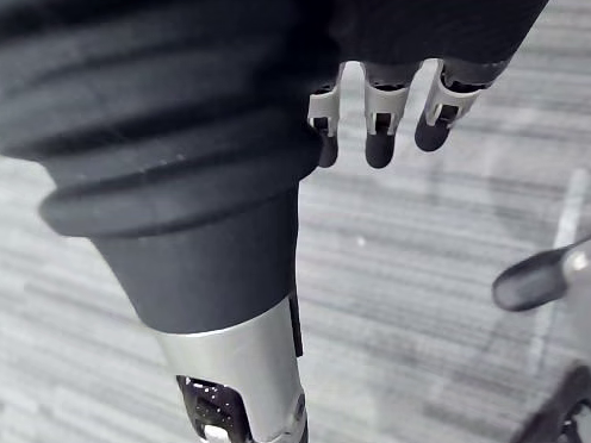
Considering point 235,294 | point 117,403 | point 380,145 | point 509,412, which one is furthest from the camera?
point 117,403

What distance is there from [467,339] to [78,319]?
84.0cm

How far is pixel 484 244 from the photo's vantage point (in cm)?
57.8

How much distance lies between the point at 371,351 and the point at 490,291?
223 mm

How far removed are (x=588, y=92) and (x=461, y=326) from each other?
1.384 feet

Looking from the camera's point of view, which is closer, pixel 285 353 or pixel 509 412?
pixel 285 353

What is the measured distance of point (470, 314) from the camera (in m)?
0.569

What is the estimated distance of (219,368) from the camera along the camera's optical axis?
6.5cm

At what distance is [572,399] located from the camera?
47.8cm

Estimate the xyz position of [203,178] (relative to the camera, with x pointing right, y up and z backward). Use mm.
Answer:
(-13, 6, -54)

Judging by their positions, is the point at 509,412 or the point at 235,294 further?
the point at 509,412

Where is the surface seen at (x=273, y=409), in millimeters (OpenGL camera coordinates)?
(-5, -38, -71)

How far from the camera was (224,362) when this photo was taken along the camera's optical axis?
65 mm

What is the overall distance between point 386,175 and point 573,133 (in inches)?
11.66

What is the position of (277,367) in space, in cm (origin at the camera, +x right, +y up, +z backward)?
(-0.4, -2.9, -6.9)

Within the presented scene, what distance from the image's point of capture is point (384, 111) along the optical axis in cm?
16.0

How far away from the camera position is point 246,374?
0.218 ft

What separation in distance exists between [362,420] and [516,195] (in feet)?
1.502

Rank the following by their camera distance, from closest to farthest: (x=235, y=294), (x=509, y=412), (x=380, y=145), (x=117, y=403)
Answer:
(x=235, y=294) < (x=380, y=145) < (x=509, y=412) < (x=117, y=403)

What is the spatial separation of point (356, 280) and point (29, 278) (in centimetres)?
82.3

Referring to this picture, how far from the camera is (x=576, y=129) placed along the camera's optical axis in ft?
1.821

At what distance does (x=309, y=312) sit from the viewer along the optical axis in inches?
25.95

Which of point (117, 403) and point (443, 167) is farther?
point (117, 403)
